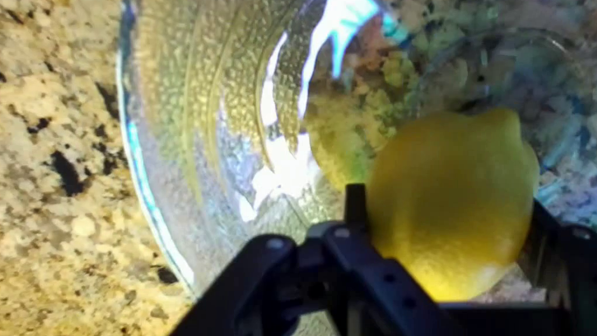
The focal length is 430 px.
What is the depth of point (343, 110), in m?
0.238
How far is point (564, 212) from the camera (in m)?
0.250
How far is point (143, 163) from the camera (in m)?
0.157
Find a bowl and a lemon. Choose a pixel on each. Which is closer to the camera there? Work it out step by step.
Bowl: at (286, 59), depth ≈ 21.7 cm
Lemon: at (455, 175), depth ≈ 13.6 cm
Comparison: 13.6 < 21.7
Closer to the camera: lemon
